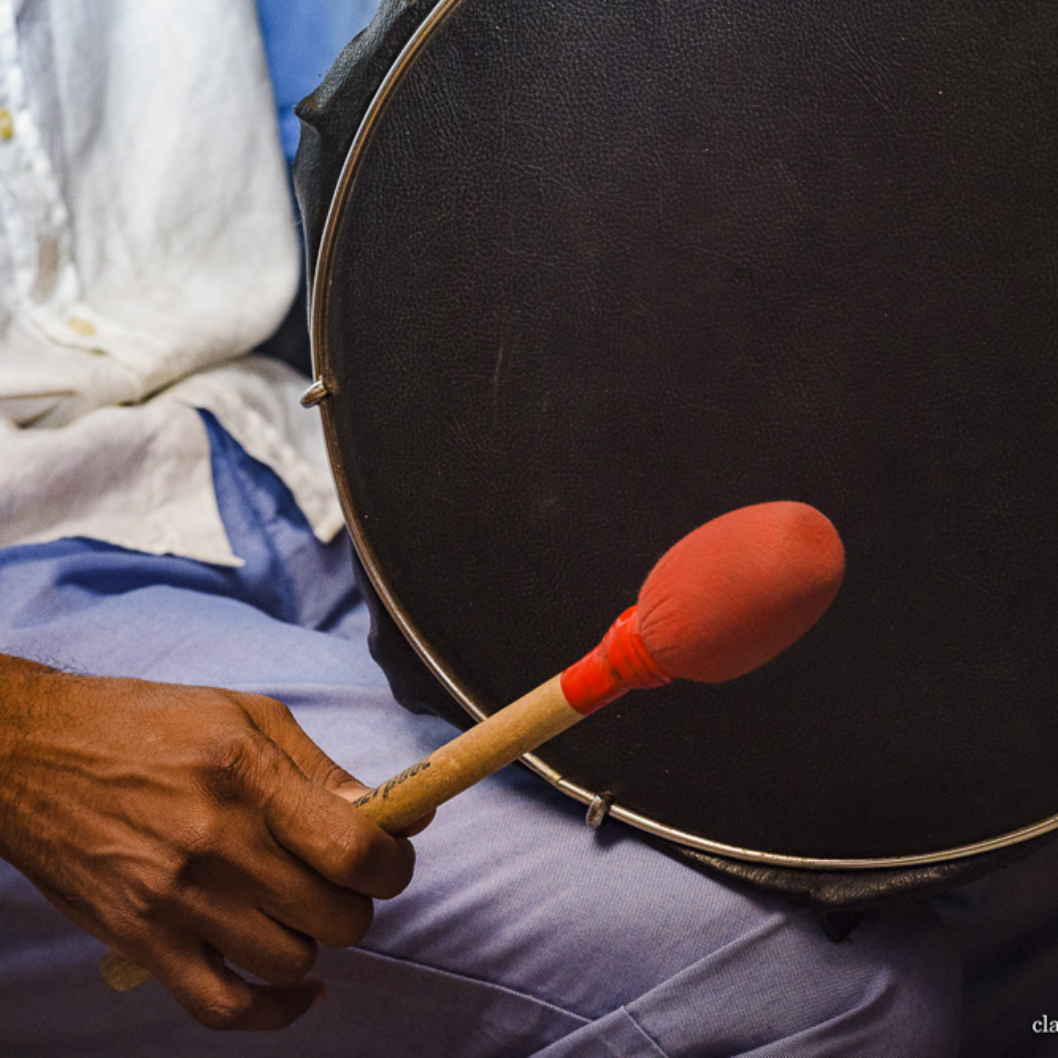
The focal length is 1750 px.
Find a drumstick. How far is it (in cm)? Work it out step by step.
Pixel: (646, 647)
Opposite edges: (107, 977), (836, 533)
Apparent size = sqrt((836 - 107)^2 + (977 - 533)^2) = 854 px
True size ≈ 28.9 cm
Depth = focal length * true size / apparent size = 1750 * 28.9 / 854 = 59.2 cm
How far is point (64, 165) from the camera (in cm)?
94.6
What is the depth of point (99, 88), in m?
0.956
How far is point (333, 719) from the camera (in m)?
0.811
